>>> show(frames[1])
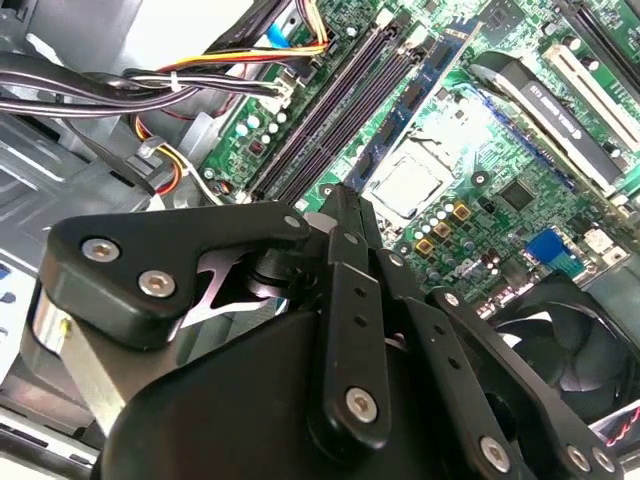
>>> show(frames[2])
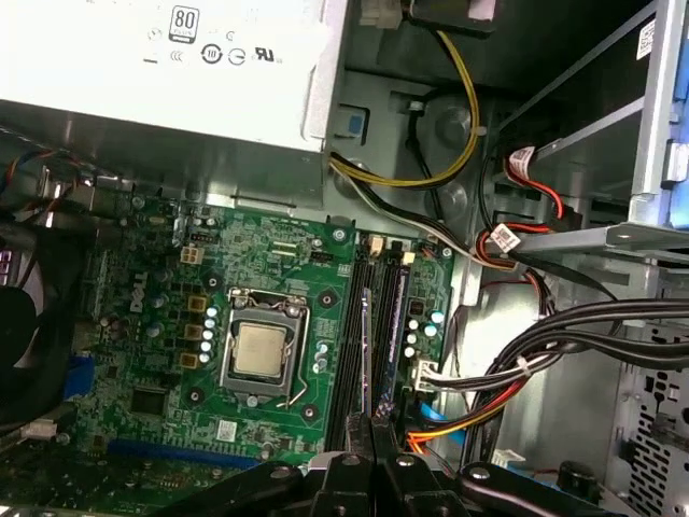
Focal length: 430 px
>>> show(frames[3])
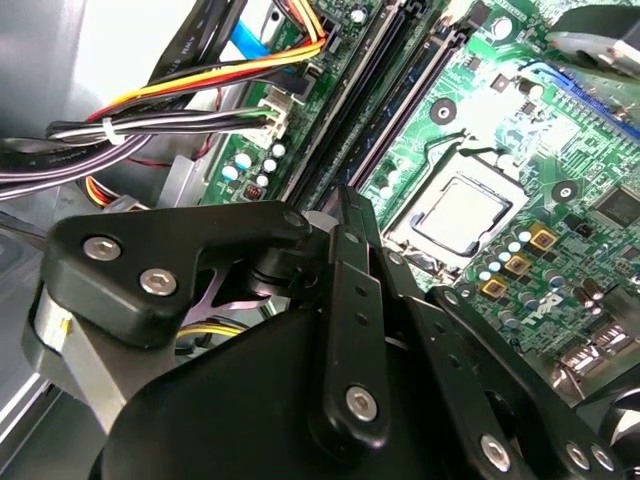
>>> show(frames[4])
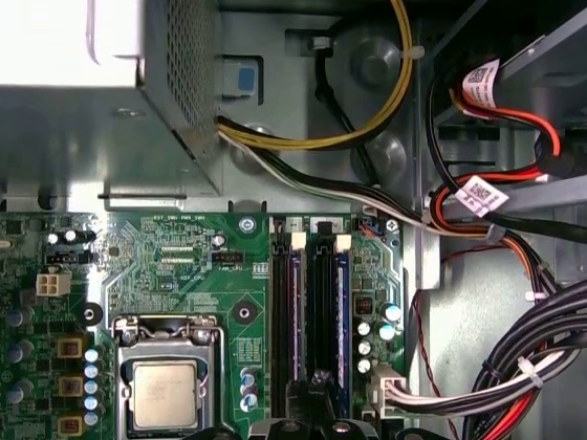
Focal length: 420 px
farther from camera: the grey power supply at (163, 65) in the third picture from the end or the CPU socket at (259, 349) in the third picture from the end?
The CPU socket.

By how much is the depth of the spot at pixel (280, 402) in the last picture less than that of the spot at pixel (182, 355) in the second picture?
2.8in.

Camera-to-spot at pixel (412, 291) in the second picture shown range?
~11.2in.

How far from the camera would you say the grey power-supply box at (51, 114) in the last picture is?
~3.1in.

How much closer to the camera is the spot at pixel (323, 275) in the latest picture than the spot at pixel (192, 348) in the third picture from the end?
3.1in.

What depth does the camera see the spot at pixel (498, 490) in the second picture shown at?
~3.8in.

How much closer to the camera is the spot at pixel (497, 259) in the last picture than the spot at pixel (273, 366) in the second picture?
1.5in.

